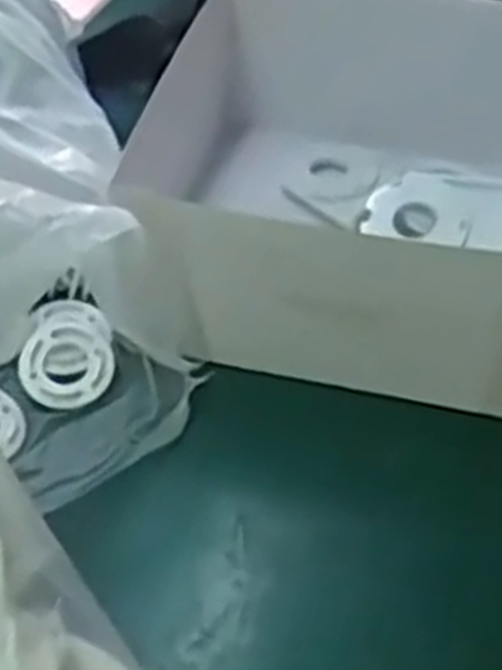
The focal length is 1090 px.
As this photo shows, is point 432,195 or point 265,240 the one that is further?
point 432,195

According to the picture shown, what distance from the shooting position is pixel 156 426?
1.615ft

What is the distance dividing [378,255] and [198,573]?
15.2cm

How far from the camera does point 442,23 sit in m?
0.618

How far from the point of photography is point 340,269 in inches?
18.73

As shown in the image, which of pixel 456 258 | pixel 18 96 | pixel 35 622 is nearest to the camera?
pixel 35 622

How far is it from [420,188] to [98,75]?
26.5cm

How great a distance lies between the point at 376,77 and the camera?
655 mm

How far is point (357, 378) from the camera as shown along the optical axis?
1.703 feet

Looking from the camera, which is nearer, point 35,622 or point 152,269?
point 35,622

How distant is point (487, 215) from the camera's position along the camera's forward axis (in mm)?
577

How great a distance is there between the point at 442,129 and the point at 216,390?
25.5 cm

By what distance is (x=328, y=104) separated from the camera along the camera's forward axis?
677 millimetres

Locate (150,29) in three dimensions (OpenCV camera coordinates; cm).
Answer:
(-6.7, -19.8, 73.8)

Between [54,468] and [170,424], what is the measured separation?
0.056 meters

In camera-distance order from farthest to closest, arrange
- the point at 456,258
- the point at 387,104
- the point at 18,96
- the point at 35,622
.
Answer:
the point at 387,104 > the point at 18,96 > the point at 456,258 > the point at 35,622

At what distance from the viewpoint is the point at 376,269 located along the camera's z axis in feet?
1.547

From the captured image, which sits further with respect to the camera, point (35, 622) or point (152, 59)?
point (152, 59)

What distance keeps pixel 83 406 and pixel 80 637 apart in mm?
140

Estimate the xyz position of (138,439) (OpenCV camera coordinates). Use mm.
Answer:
(-51, 47, 488)

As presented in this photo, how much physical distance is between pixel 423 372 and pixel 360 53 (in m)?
0.222

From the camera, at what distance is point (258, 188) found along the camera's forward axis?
63.7cm

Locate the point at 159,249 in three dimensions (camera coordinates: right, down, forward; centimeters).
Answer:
(-4.1, -3.7, 48.7)
